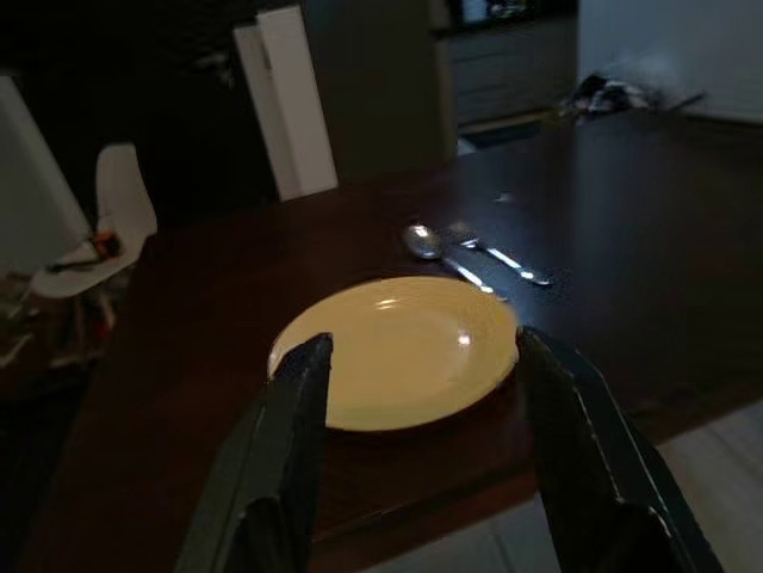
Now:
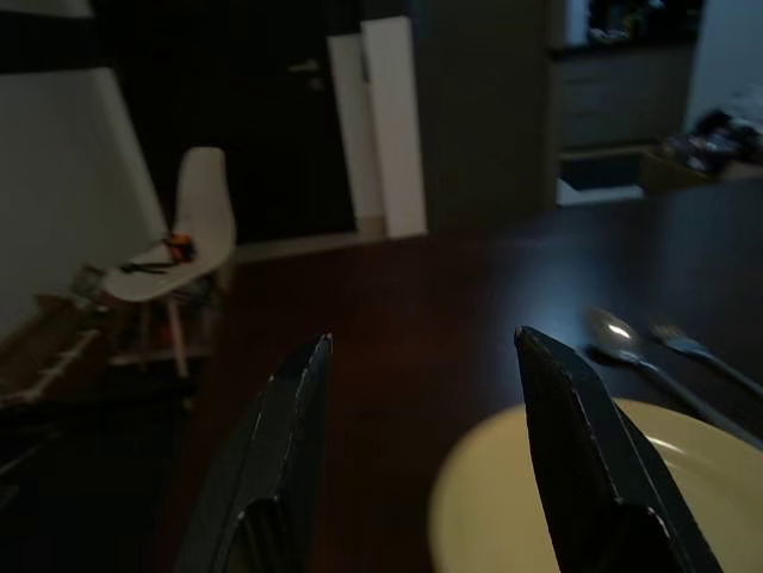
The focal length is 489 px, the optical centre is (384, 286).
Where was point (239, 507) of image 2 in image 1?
on the gripper
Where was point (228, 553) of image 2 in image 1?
on the gripper
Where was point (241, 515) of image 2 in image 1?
on the gripper
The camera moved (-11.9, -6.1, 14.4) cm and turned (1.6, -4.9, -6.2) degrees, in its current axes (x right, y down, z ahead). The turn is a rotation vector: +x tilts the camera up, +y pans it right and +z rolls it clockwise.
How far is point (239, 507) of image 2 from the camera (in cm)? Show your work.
Match in image 1: it moves with the camera, so can't triangulate
Depth: about 6.4 cm
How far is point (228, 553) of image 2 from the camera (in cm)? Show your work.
Match in image 1: it moves with the camera, so can't triangulate
Depth: about 6.1 cm
